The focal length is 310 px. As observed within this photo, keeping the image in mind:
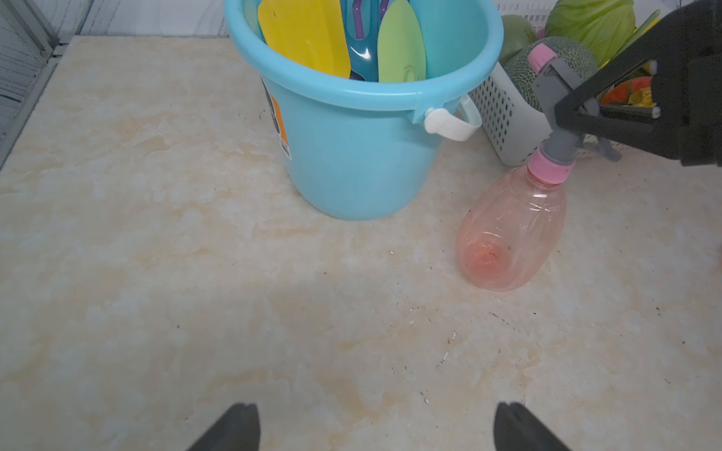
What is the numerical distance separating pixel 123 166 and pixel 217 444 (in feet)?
1.269

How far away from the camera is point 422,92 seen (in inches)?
7.66

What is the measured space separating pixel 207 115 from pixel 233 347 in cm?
28.4

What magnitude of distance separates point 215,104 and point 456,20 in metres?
0.312

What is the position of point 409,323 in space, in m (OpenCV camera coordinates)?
(0.047, 0.088, 0.299)

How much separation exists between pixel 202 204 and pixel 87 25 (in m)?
0.406

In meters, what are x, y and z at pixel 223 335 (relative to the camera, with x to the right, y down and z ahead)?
(-0.122, 0.092, 0.279)

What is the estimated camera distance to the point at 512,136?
365 millimetres

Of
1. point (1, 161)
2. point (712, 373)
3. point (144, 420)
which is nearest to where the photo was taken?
point (144, 420)

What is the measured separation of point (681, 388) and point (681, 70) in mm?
303

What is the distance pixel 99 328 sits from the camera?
27.3 cm

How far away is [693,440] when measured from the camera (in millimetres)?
270

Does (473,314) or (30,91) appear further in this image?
(30,91)

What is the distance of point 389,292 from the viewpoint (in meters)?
0.313

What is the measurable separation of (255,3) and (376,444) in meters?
0.348

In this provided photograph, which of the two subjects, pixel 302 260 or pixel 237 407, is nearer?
pixel 237 407

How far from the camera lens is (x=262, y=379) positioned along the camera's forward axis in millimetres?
265

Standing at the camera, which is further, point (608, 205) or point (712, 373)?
point (608, 205)

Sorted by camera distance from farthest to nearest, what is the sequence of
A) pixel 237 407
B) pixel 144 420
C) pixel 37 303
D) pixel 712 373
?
pixel 712 373 → pixel 37 303 → pixel 144 420 → pixel 237 407

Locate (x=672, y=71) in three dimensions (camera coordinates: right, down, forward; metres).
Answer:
(0.150, -0.070, 0.149)

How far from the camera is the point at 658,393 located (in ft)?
0.945

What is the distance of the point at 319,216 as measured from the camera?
1.143ft

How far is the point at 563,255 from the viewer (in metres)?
0.352
